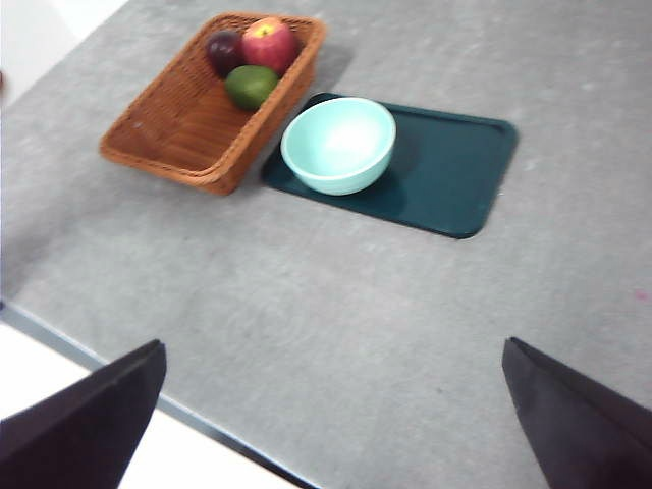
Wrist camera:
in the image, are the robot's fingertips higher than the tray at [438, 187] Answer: no
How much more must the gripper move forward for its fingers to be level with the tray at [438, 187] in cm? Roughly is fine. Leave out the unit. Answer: 37
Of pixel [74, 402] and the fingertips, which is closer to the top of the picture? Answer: the fingertips
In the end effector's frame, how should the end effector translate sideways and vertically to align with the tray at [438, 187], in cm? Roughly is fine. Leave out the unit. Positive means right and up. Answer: (11, -5)
